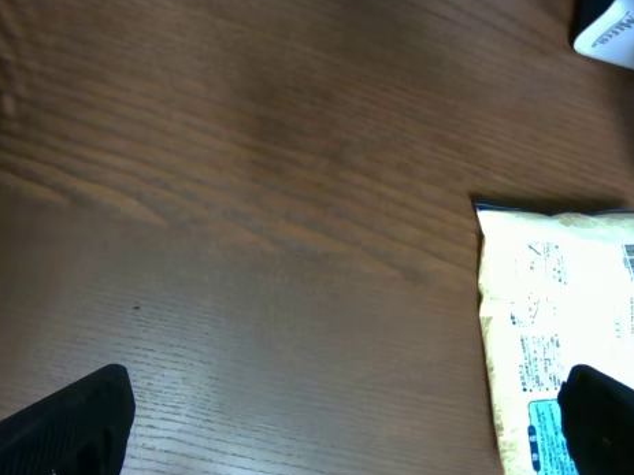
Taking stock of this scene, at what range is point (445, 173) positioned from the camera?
1.036ft

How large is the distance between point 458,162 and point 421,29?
0.324 feet

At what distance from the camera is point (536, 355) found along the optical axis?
0.964ft

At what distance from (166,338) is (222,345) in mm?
35

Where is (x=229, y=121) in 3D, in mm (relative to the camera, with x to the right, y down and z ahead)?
(-57, -76, 294)

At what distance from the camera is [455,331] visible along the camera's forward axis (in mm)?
317

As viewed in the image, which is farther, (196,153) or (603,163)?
(603,163)

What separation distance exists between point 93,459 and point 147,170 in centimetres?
22.7

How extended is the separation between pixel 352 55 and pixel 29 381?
29.3 centimetres

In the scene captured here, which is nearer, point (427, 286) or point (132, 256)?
point (132, 256)

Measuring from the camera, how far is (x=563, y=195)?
1.082 ft

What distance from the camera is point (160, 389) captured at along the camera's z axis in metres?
0.289

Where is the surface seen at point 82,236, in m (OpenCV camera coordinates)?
(-0.144, -0.001, 0.282)

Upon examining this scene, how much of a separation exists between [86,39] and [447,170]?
0.251 m

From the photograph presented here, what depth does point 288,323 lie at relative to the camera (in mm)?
300

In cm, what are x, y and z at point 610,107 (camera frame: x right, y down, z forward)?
(23.3, -10.3, 33.6)

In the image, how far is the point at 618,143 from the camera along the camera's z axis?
13.27 inches

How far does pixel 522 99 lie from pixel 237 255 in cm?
23.9

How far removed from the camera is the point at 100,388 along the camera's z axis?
87 millimetres

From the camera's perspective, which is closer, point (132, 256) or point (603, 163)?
point (132, 256)

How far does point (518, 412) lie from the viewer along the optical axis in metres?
0.293
